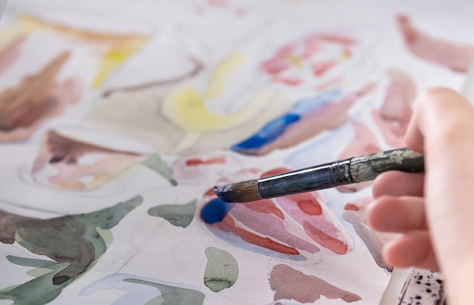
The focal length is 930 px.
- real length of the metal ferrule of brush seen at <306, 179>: 43 mm
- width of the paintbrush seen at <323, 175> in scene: 10 mm
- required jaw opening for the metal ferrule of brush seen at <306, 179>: 10 mm
